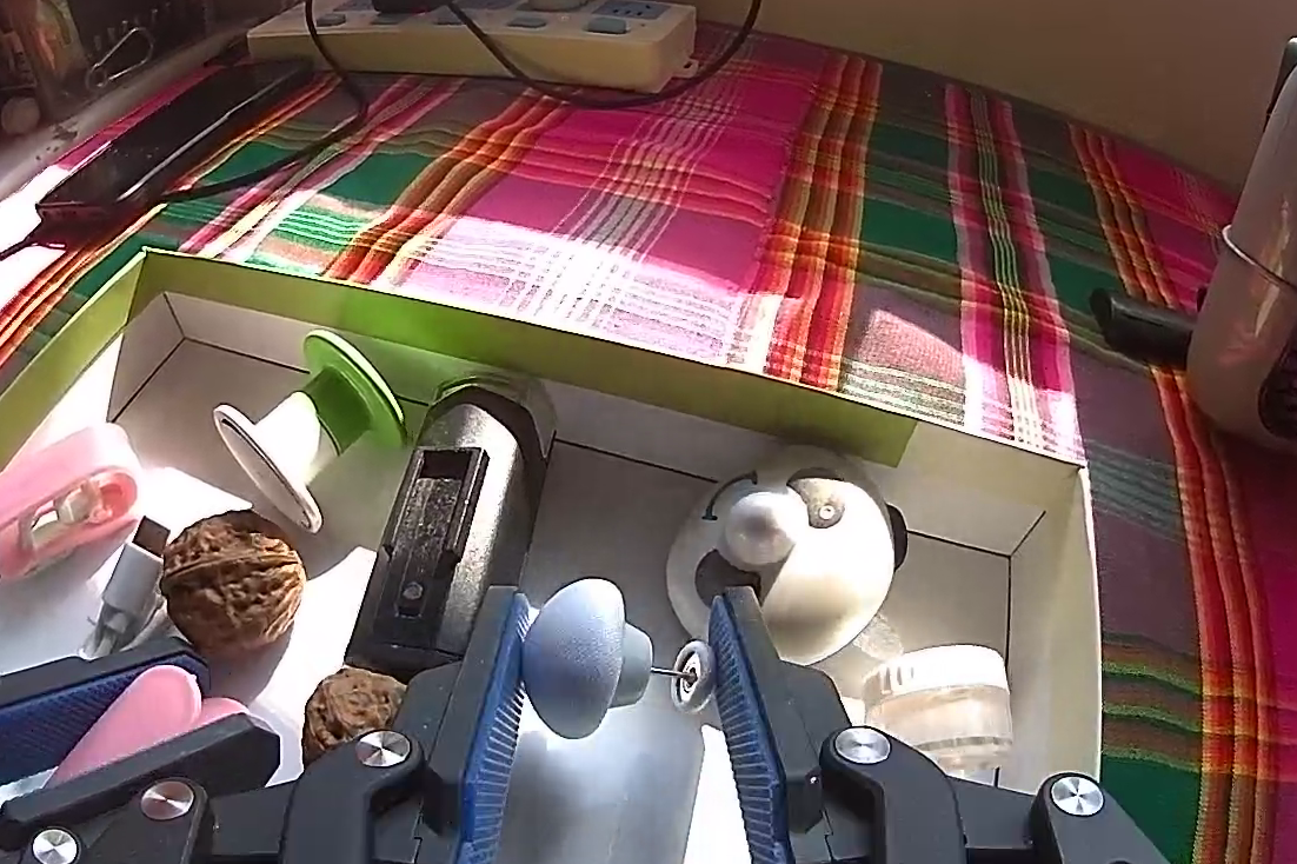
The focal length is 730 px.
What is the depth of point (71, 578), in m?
0.14
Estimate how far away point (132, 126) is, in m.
0.30
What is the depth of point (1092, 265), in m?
0.23
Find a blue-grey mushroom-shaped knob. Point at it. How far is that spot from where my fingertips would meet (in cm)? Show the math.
Where the fingertips would meet: at (617, 629), depth ≈ 12.9 cm
Blue-grey mushroom-shaped knob: at (587, 662), depth ≈ 10.2 cm
Ahead = object depth - fingertip depth = 10.2 - 12.9 = -2.7 cm
Right of the fingertips ≈ -0.5 cm
Down from the fingertips ≈ -0.3 cm
Distance = √(ahead² + right² + down²) = √((-2.7)² + (-0.5)² + (-0.3)²) = 2.8 cm
